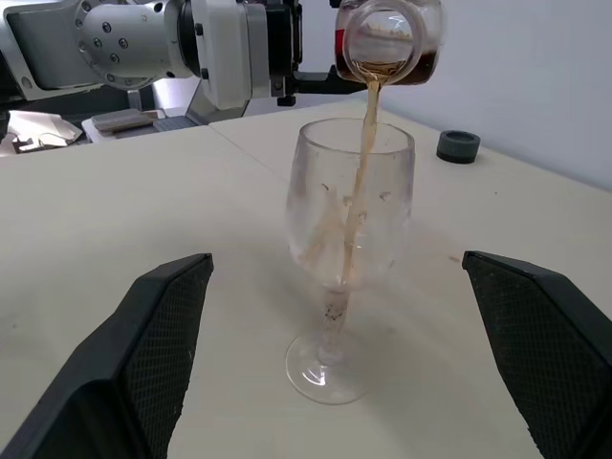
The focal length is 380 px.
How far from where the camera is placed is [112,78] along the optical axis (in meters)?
0.254

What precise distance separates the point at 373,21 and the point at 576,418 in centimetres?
18.1

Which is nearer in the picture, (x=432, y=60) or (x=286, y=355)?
(x=432, y=60)

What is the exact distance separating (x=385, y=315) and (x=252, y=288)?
119 millimetres

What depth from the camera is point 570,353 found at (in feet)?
0.211

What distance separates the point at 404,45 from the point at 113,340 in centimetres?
18.5

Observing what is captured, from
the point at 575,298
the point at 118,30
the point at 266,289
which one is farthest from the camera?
the point at 266,289

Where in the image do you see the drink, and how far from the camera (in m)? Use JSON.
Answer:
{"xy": [362, 183], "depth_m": 0.175}

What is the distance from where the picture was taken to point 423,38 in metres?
0.185

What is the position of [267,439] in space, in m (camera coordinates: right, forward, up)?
(-0.019, 0.229, -0.127)

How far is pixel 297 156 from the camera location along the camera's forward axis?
0.185m

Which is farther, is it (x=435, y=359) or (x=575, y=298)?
(x=435, y=359)

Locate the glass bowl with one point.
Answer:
[349,215]

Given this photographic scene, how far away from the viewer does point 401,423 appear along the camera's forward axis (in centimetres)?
24.1

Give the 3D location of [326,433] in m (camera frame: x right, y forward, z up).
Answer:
(0.017, 0.234, -0.126)

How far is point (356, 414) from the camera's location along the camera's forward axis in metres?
0.245

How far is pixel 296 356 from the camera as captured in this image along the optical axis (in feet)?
0.926

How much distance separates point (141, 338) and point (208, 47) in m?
0.180

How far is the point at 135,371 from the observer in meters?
0.061
